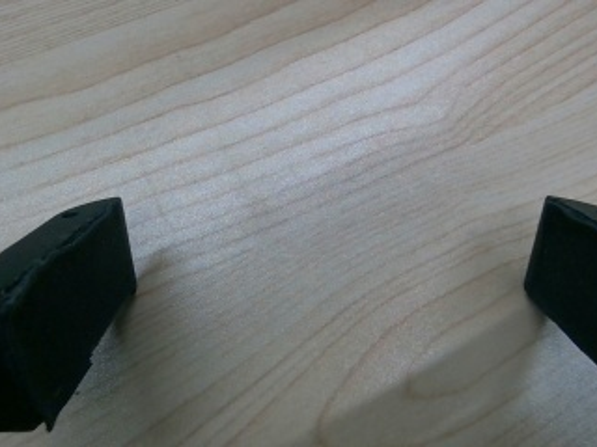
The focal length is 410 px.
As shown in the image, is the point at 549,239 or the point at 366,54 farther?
the point at 366,54

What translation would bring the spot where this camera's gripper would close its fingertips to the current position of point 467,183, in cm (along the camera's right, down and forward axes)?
(3.6, -1.3, 0.1)

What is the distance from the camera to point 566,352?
9.6 cm

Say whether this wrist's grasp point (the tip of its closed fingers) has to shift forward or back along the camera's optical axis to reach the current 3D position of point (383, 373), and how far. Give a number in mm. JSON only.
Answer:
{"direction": "back", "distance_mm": 17}

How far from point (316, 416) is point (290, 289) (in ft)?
0.10

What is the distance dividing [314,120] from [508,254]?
6.5 centimetres

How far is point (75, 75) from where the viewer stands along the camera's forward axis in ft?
0.41

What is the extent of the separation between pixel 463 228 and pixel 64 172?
0.11m

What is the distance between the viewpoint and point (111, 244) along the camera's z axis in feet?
0.26

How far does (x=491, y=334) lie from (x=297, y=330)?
47 mm

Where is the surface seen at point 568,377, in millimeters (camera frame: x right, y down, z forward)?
(64, 36, 94)

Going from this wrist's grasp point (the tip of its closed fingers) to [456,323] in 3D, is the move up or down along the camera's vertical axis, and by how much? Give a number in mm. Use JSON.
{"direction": "down", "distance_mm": 22}

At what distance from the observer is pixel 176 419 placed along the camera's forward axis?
3.54 inches

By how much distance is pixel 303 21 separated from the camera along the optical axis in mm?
134

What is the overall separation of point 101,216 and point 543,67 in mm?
135

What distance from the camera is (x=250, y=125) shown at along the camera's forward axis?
11.8cm

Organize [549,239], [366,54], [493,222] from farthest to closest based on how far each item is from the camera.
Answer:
[366,54], [493,222], [549,239]

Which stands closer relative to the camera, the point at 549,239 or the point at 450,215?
the point at 549,239

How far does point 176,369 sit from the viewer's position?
94 millimetres

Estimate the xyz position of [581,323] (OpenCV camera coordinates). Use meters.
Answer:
(0.053, 0.019, 0.075)

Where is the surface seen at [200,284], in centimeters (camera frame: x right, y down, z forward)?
(-2.4, 1.5, 10.1)

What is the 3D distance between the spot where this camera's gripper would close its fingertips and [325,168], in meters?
0.02

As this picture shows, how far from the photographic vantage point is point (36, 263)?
6.1 cm

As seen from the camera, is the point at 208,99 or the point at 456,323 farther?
the point at 208,99

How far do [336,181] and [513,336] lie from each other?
59mm

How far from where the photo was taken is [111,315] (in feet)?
0.26

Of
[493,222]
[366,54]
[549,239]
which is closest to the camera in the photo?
[549,239]
